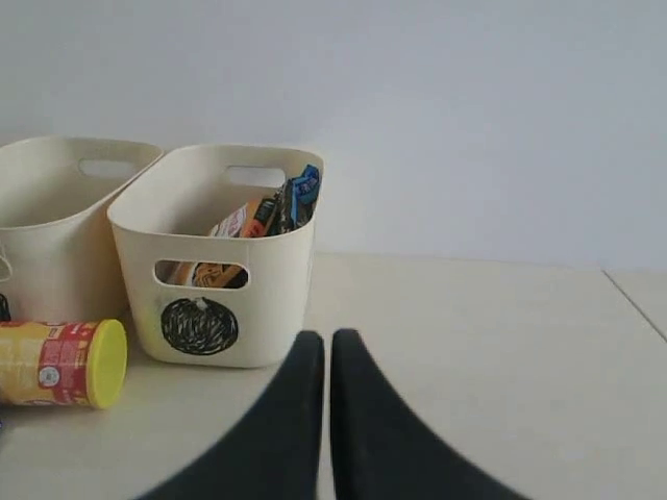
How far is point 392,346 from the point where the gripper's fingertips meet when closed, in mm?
412

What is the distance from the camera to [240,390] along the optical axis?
0.456m

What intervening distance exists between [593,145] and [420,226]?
0.733 feet

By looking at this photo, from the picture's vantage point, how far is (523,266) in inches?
26.88

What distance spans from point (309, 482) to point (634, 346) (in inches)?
22.76

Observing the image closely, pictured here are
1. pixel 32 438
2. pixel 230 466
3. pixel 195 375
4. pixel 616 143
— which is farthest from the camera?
pixel 616 143

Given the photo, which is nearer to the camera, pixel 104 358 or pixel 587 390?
pixel 104 358

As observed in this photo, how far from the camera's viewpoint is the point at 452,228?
2.194ft

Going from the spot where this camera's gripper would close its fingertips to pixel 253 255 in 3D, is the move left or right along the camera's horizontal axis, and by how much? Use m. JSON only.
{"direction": "left", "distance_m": 0.062}

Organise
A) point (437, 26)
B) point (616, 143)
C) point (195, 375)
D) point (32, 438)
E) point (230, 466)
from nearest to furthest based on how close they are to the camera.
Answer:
point (230, 466)
point (32, 438)
point (195, 375)
point (437, 26)
point (616, 143)

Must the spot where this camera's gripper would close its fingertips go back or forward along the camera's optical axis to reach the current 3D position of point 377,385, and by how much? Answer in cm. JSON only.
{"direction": "back", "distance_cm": 3.0}

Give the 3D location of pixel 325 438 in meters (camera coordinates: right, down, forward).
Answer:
(-0.001, 0.042, 0.104)

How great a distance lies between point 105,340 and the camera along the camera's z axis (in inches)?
16.44

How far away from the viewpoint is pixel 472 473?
0.213 feet

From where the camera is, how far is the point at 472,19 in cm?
55.5

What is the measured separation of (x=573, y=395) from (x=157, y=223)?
0.439 metres

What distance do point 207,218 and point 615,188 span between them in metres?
0.505

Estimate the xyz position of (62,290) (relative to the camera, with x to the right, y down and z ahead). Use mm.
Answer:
(-233, 54, 448)

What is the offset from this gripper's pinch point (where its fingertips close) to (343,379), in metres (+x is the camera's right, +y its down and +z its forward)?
(0.003, -0.005, -0.029)

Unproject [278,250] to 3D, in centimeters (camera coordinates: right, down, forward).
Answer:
(-4.3, 1.8, 41.7)

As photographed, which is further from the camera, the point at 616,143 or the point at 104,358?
the point at 616,143

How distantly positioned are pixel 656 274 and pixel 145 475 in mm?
651

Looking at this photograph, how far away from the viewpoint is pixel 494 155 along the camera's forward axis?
24.52 inches

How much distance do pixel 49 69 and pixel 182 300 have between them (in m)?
0.353

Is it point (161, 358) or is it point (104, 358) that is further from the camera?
point (161, 358)

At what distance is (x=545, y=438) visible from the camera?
42.1 centimetres

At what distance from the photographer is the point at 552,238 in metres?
0.669
